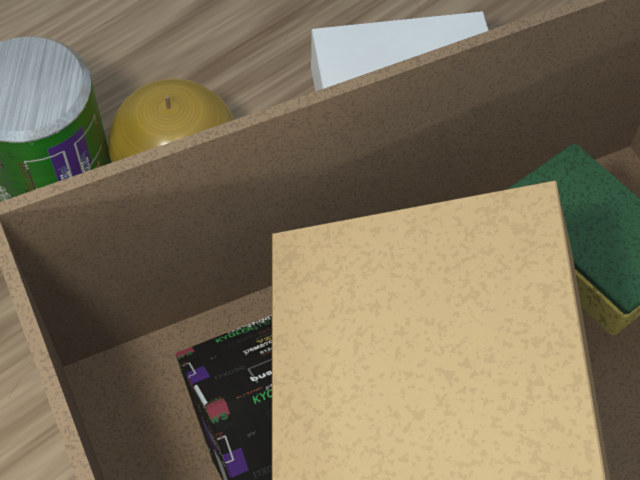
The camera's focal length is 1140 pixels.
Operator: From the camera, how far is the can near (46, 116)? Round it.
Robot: 24 inches
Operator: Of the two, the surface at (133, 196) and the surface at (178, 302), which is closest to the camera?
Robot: the surface at (133, 196)
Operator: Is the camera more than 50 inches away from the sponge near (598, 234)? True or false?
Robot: false
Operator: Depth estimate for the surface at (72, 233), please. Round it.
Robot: 22 inches
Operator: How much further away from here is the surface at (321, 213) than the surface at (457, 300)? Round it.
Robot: 5 inches
